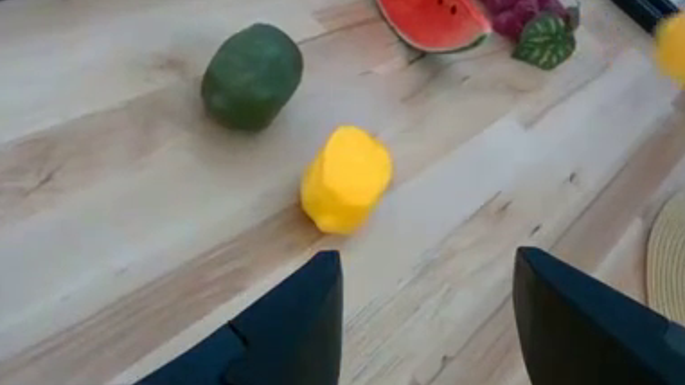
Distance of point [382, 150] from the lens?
~0.340 meters

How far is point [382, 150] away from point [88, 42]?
~0.189 meters

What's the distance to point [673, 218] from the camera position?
~0.476 meters

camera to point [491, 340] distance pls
~0.344 meters

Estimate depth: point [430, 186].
~0.395 meters

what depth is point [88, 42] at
~0.356 meters

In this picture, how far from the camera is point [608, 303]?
~0.079 meters

